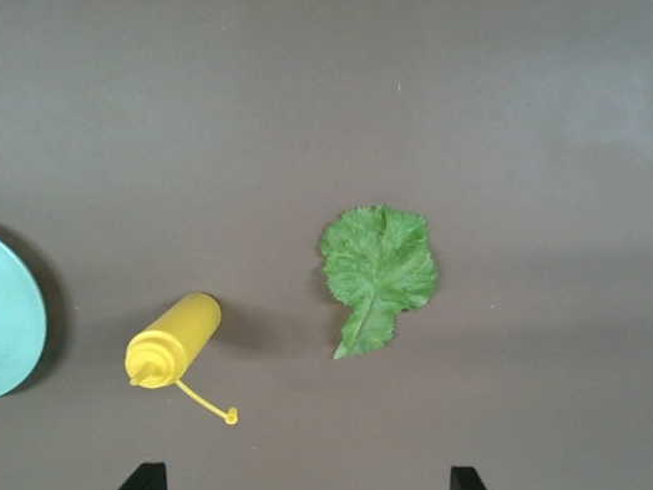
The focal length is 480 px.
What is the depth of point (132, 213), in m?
0.483
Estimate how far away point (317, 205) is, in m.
0.488
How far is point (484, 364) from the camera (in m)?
0.541
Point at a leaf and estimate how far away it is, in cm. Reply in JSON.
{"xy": [379, 268], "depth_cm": 49.5}
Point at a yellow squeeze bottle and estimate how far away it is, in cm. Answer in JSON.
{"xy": [160, 354], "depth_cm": 36.8}
